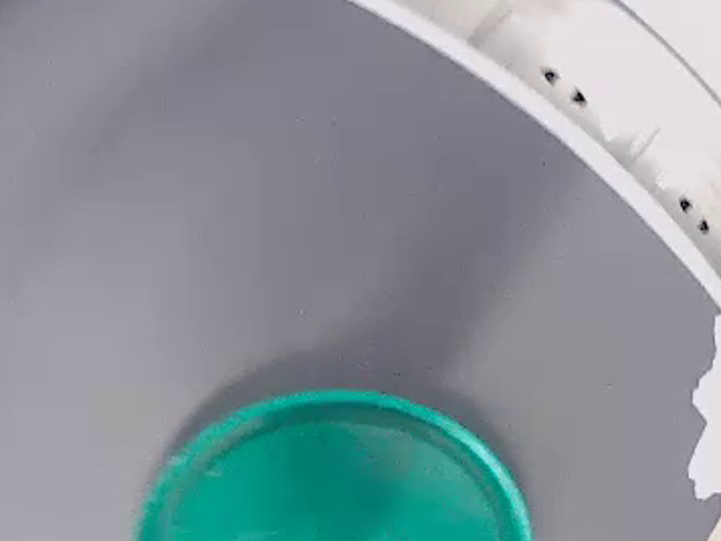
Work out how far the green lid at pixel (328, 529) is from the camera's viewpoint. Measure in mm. About 104 millimeters
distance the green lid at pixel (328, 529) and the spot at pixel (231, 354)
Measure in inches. About 1.6 inches
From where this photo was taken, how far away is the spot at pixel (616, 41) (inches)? About 6.7 inches
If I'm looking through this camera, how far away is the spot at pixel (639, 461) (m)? About 0.116 meters
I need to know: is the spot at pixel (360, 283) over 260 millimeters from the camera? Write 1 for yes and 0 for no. 0
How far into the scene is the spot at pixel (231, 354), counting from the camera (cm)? About 11.0 centimeters
